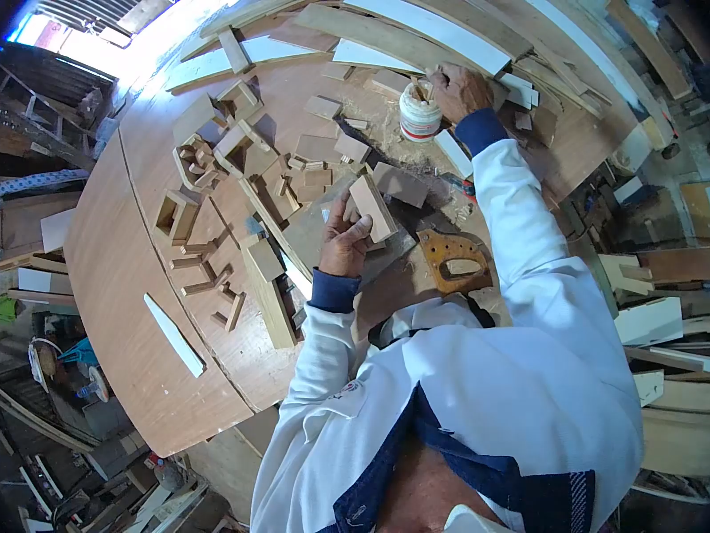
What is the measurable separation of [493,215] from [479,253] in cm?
16.6

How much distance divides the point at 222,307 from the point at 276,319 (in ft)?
0.558

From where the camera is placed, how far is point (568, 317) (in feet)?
0.661

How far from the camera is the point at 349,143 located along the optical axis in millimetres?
504

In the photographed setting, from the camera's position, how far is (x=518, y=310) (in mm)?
307

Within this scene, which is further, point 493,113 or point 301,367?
point 301,367

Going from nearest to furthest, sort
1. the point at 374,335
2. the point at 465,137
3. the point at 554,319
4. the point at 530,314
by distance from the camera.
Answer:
the point at 554,319, the point at 530,314, the point at 465,137, the point at 374,335

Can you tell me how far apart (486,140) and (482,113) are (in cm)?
3.9

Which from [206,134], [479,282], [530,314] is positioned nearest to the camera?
[530,314]

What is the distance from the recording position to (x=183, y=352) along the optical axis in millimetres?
638

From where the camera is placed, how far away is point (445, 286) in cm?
48.6

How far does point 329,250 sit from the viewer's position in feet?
1.245

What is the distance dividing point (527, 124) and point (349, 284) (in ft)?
1.665

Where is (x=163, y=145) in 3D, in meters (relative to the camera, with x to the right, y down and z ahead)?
(-0.596, -0.384, 0.634)

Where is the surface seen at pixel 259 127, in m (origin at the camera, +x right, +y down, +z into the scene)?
(-0.230, -0.339, 0.572)

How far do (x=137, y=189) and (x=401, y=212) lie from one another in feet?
2.831

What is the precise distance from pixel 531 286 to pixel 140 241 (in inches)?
38.77

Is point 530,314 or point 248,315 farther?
point 248,315

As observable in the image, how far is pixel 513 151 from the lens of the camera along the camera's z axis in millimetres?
281

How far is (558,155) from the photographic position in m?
0.448

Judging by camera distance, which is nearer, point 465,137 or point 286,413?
point 465,137

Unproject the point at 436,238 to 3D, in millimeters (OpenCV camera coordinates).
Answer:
(152, -52, 491)

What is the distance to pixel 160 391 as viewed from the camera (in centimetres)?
68.2
